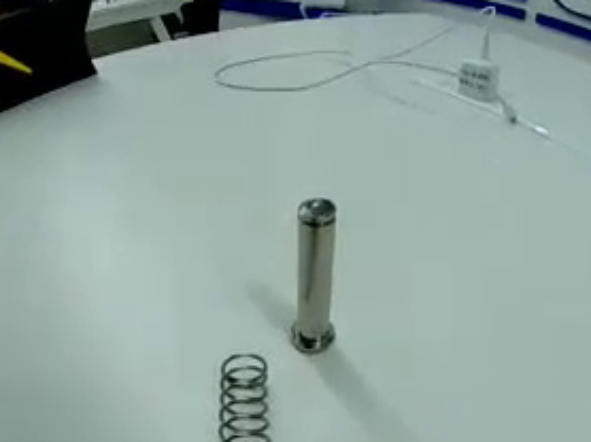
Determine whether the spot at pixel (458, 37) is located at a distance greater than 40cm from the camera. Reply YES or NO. YES
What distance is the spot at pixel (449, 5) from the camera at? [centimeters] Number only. 222.1
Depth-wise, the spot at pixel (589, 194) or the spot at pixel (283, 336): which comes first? spot at pixel (283, 336)
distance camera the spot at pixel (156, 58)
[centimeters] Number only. 61.1
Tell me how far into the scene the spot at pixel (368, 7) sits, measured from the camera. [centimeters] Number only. 244.2
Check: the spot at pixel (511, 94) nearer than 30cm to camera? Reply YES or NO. NO
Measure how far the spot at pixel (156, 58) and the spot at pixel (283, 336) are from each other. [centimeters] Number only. 56.6
